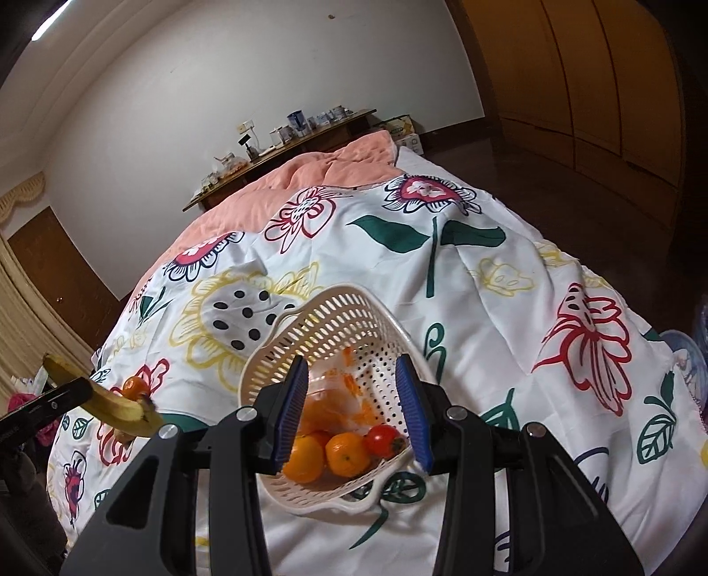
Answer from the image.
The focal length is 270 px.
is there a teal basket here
No

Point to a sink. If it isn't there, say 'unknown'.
unknown

Give me the range from the camera to pixel <426, 501>. Reply in plain English.
Its depth is about 5.8 inches.

distance camera the red tomato at <383, 439>
Reply in plain English. If it isn't there, say 'unknown'.
Estimated at 7.4 inches.

Find the basket. Give the pixel, then the depth in inches. If it isn't there, say 'unknown'.
<328, 310>, 10.0 inches

